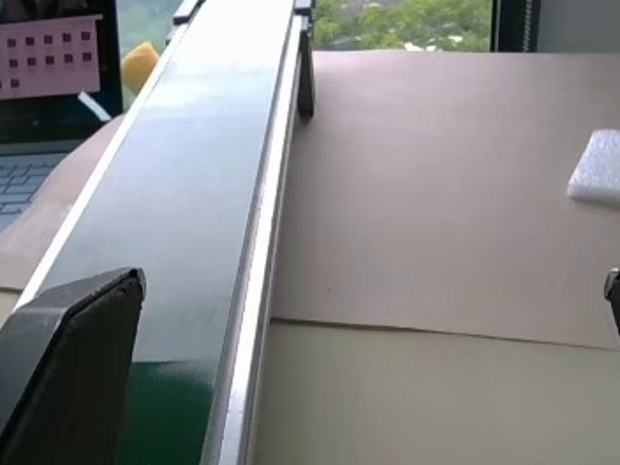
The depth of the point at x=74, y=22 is 67 cm.
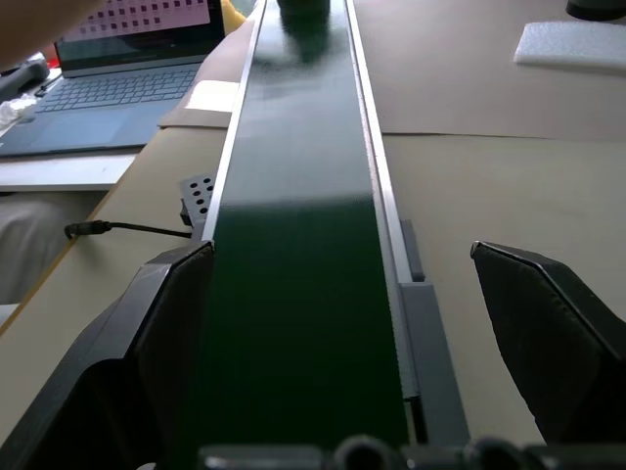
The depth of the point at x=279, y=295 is 16 cm.
